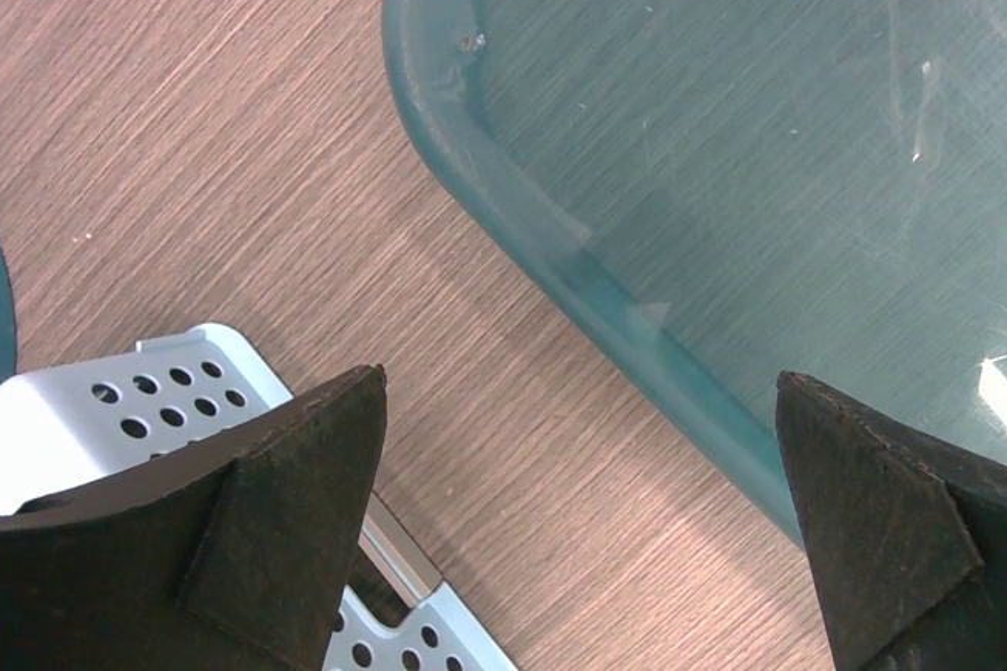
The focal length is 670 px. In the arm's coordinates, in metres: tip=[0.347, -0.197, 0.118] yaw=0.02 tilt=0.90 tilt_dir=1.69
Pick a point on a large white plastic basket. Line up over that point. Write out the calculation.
Large white plastic basket: at (80, 420)
Where the gripper would land: (620, 358)
Gap right in the picture ≈ -0.154 m
Gap up in the picture ≈ -0.015 m
Picture right, in the arm's axes = (cos(yaw), sin(yaw)) = (cos(0.02), sin(0.02)) = (1.000, 0.020)
Picture up, in the arm's axes = (-sin(yaw), cos(yaw)) = (-0.020, 1.000)
Move = gap right * picture right + gap up * picture up = -0.154 * (1.000, 0.020) + (-0.015) * (-0.020, 1.000) = (-0.154, -0.018) m
New position = tip + move = (0.347, -0.197) + (-0.154, -0.018) = (0.193, -0.215) m
Distance to move = sqrt((-0.154)^2 + (-0.018)^2) = 0.155 m
Lined up already (within 0.02 m)? 0.155 >= 0.02, so no
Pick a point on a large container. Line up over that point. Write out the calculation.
Large container: at (844, 155)
Where the gripper would land: (620, 358)
Gap right in the picture ≈ 0.080 m
Gap up in the picture ≈ 0.072 m
Picture right, in the arm's axes = (cos(yaw), sin(yaw)) = (cos(0.02), sin(0.02)) = (1.000, 0.020)
Picture up, in the arm's axes = (-sin(yaw), cos(yaw)) = (-0.020, 1.000)
Move = gap right * picture right + gap up * picture up = 0.080 * (1.000, 0.020) + 0.072 * (-0.020, 1.000) = (0.079, 0.074) m
New position = tip + move = (0.347, -0.197) + (0.079, 0.074) = (0.426, -0.123) m
Distance to move = sqrt(0.079^2 + 0.074^2) = 0.108 m
Lined up already (within 0.02 m)? 0.108 >= 0.02, so no
